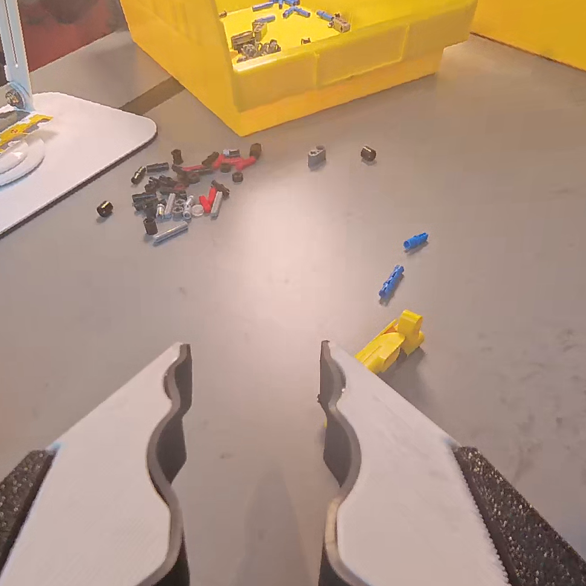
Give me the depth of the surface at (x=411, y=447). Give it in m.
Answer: Approximately 0.092 metres.
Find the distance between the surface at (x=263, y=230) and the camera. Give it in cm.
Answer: Close to 31.6 centimetres.
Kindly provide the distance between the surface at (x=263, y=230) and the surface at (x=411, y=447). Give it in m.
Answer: Straight line: 0.237 metres.
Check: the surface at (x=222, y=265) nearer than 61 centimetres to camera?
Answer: yes
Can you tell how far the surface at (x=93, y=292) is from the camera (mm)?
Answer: I'd say 279 millimetres.
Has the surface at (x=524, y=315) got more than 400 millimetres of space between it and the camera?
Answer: no
